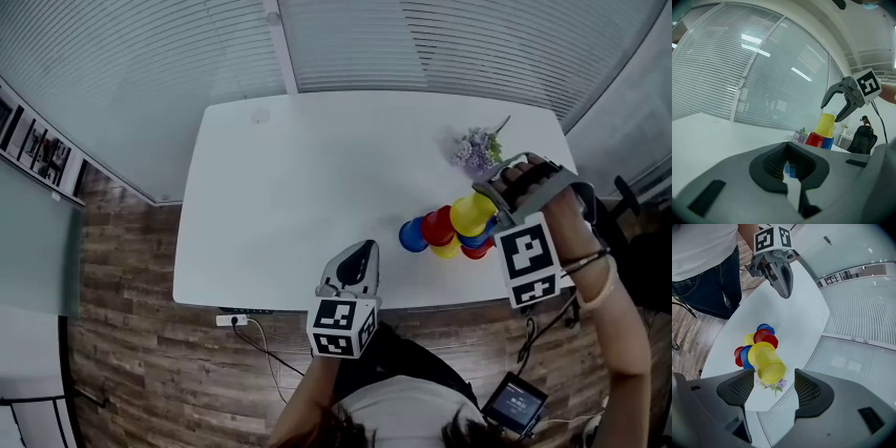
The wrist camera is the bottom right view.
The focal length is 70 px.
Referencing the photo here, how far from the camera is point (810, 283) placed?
0.422 meters

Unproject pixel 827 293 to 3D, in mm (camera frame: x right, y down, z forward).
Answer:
(745, -687, 903)

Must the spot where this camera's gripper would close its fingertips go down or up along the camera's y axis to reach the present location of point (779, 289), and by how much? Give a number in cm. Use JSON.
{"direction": "up", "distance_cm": 17.6}

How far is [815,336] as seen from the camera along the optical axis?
537 mm

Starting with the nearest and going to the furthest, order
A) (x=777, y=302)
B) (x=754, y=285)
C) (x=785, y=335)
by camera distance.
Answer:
1. (x=777, y=302)
2. (x=785, y=335)
3. (x=754, y=285)

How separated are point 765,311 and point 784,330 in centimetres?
14.7

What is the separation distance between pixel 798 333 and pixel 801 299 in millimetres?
222

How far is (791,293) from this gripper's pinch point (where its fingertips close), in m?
0.197

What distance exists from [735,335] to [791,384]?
1.843ft

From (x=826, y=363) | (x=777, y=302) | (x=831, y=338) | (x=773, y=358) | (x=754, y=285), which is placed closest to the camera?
(x=773, y=358)

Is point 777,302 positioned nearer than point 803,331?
Yes

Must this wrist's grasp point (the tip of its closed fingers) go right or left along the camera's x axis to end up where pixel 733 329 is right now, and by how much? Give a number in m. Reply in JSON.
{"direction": "left", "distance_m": 0.195}

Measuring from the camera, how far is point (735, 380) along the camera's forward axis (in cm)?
5.4

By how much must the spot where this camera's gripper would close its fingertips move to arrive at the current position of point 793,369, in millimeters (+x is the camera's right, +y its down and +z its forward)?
(96, 203, 367)

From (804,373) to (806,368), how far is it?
502 mm

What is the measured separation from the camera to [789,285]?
158 millimetres

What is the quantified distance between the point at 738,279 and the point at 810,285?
0.516 m

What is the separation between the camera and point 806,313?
44.2 cm

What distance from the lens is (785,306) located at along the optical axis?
0.348 m

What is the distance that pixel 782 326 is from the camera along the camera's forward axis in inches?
14.17

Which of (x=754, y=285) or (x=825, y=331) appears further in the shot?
(x=754, y=285)

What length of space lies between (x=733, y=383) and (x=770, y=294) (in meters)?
0.359

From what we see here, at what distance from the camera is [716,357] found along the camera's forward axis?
205mm

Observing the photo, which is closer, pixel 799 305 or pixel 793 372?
pixel 799 305

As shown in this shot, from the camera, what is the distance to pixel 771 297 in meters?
0.299

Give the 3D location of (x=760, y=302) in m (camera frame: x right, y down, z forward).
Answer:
(-0.108, -0.155, 0.276)

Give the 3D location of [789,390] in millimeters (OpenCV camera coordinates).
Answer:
(57, 451, 462)
